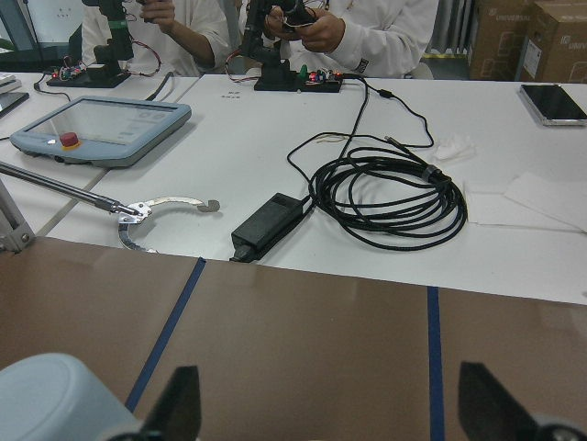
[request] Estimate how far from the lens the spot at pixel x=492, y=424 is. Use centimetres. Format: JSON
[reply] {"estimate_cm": 12.0}
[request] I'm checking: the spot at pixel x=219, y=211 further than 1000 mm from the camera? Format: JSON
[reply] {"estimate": false}
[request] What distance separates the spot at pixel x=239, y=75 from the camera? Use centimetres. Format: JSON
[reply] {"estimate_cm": 105.1}
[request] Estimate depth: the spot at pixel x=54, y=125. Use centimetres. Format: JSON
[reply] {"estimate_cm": 84.1}
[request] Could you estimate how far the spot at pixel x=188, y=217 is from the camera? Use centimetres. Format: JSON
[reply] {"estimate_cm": 64.0}
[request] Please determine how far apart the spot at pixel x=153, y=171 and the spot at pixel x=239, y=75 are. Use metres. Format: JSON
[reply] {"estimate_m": 0.424}
